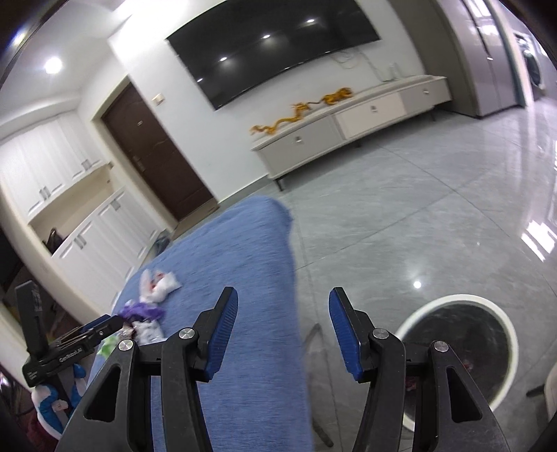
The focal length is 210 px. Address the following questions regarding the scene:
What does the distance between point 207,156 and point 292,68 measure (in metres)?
1.04

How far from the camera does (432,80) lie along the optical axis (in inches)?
41.89

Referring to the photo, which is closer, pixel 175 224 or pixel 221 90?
pixel 221 90

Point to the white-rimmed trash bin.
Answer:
(459, 349)

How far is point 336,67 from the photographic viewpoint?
4.232 ft

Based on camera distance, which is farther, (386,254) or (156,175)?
(156,175)

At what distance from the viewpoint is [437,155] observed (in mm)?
965

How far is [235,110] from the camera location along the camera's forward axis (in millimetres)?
1475

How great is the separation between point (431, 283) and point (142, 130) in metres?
2.99

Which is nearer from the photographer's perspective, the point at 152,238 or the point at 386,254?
the point at 386,254

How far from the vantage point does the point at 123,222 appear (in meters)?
1.99

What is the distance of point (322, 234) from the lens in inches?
39.46

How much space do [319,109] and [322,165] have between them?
1.517 ft

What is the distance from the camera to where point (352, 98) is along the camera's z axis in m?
1.27

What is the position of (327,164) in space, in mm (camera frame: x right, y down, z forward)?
(346, -551, 1572)

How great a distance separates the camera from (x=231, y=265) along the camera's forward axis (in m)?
0.32

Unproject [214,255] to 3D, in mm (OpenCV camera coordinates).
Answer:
(-120, 34, 367)

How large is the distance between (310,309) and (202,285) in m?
0.51
